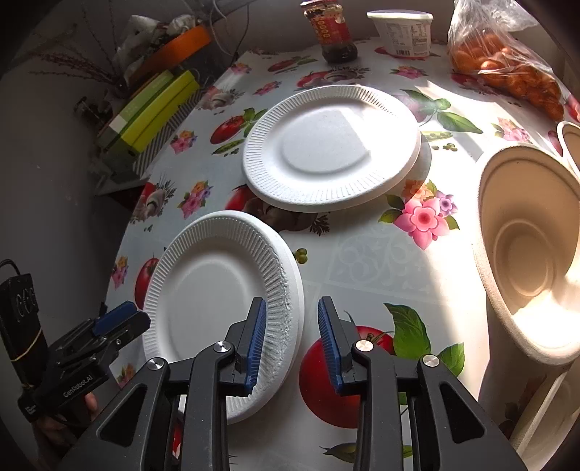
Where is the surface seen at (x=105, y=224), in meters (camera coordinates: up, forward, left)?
(0.106, 0.811, 0.898)

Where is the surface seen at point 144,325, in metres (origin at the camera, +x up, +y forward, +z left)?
(-0.070, 0.156, 0.127)

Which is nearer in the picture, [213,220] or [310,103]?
[213,220]

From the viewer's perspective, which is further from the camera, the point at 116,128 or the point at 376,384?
the point at 116,128

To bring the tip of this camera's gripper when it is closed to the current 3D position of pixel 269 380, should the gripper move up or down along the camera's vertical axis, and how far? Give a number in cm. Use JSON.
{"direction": "down", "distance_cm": 4.0}

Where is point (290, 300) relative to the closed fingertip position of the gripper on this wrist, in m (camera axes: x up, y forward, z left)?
(0.005, -0.003, 0.001)

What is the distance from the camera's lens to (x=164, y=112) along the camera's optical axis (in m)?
0.415

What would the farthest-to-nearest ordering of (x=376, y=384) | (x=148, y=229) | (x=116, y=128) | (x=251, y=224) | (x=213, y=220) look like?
(x=116, y=128) > (x=148, y=229) > (x=213, y=220) > (x=251, y=224) > (x=376, y=384)

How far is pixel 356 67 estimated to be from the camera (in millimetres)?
263

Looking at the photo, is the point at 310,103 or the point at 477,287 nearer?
the point at 477,287

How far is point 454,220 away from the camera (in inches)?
4.90

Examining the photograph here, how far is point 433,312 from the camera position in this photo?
0.360ft

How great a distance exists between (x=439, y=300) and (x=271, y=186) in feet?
0.518

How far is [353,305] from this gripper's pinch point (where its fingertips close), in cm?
4.0

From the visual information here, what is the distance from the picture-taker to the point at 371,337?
0.120 metres

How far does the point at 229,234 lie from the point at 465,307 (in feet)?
0.587

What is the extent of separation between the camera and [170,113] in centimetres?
43.0

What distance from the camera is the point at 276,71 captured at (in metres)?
0.369

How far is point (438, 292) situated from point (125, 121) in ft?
2.078

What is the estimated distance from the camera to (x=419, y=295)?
118 mm

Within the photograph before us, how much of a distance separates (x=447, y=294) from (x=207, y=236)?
0.628ft

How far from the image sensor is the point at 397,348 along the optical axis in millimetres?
111

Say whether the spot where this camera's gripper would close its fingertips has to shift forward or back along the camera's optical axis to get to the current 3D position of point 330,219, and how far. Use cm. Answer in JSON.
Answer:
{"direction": "forward", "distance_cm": 3.6}

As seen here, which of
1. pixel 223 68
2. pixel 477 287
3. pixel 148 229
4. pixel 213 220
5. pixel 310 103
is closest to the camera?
pixel 477 287

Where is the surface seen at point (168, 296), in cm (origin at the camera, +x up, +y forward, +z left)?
(-5.1, 19.8, 12.3)

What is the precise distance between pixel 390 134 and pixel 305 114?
0.101m

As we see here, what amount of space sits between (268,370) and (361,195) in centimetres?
13.1
